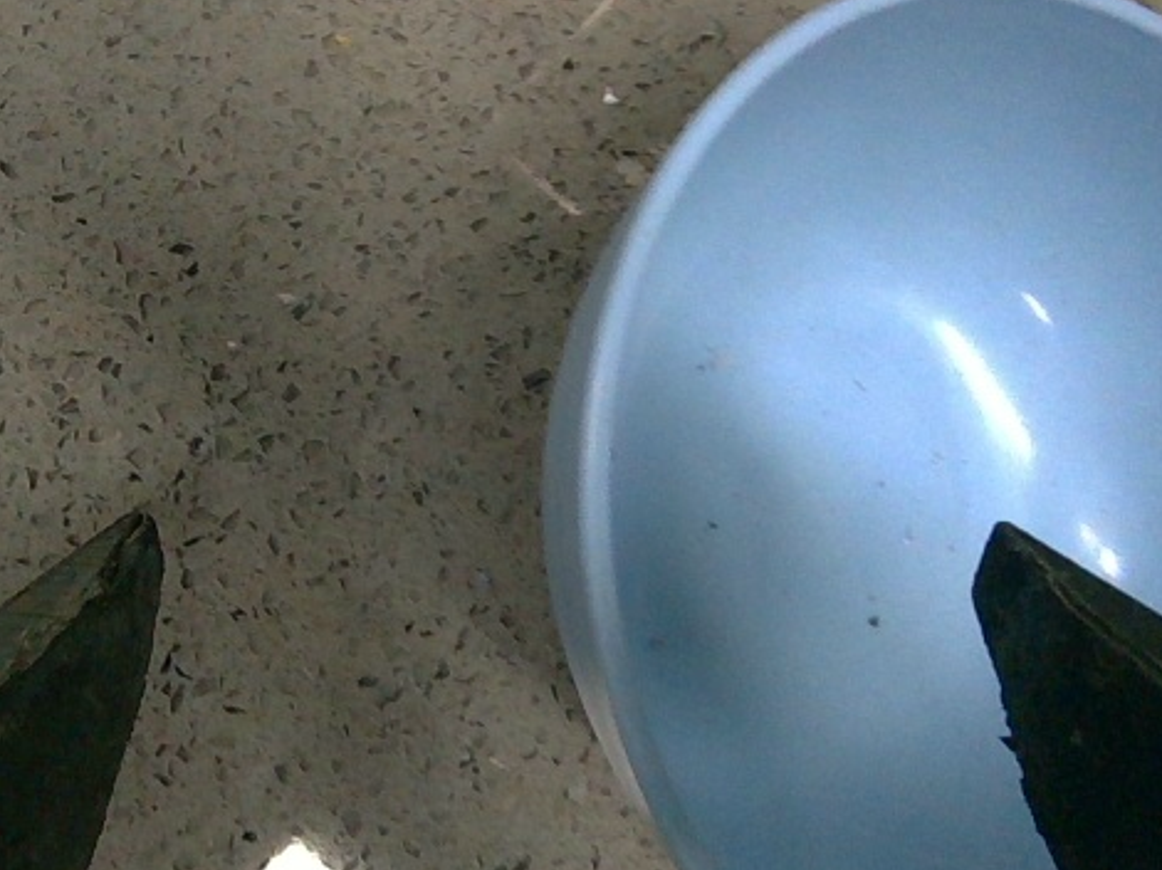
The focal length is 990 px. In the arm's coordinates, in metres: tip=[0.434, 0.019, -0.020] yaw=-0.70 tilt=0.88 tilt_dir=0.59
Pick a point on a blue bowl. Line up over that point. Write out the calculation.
Blue bowl: at (916, 438)
Where the gripper would land: (568, 554)
Offset right in the picture ≈ 0.086 m
Offset up in the picture ≈ 0.030 m
Picture right, in the arm's axes = (cos(yaw), sin(yaw)) = (cos(-0.70), sin(-0.70)) = (0.765, -0.644)
Picture up, in the arm's axes = (-sin(yaw), cos(yaw)) = (0.644, 0.765)
Move = offset right · picture right + offset up · picture up = 0.086 · (0.765, -0.644) + 0.030 · (0.644, 0.765) = (0.085, -0.032) m
New position = tip + move = (0.434, 0.019) + (0.085, -0.032) = (0.519, -0.013) m
Length of the move = √(0.085² + (-0.032)²) = 0.091 m
Lined up before moving (within 0.02 m)? 0.091 ≥ 0.02, so no
